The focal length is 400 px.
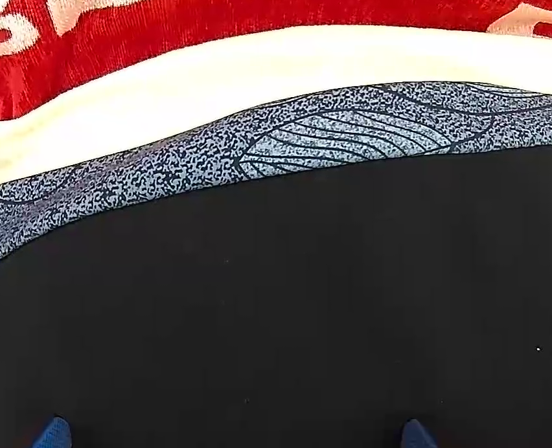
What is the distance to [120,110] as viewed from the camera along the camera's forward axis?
164 mm

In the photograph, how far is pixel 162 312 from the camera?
0.134 m

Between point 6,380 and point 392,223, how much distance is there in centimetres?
16.4

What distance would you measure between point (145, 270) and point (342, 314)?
2.86 inches

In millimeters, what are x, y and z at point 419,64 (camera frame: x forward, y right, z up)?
(167, 67, 76)

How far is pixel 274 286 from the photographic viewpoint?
137 mm

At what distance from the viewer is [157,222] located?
5.89 inches

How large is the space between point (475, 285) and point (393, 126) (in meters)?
0.071

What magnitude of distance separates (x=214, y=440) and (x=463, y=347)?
92mm

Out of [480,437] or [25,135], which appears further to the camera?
[25,135]

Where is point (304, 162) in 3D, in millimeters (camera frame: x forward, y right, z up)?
(157, 11, 24)

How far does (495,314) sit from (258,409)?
0.306 ft

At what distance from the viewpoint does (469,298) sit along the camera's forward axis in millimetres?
134

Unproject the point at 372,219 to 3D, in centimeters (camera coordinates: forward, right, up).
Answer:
(14.8, 3.6, 0.2)

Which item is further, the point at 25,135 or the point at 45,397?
the point at 25,135

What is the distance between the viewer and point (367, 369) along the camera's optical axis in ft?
0.405

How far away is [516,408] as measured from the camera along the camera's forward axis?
114mm

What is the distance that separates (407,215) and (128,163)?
4.44 inches

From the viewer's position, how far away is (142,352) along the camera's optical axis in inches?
5.01

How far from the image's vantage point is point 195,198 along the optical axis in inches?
6.05
